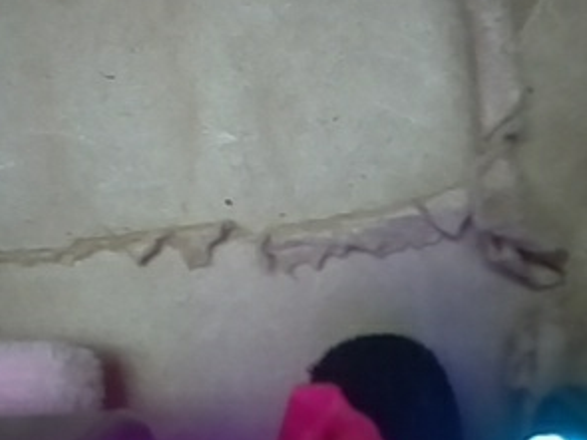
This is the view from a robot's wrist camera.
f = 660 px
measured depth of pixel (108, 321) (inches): 3.2
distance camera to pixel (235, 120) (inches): 3.2
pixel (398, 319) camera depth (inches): 3.2
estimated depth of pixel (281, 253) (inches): 3.2
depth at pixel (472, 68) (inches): 3.2
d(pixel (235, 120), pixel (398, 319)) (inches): 1.3
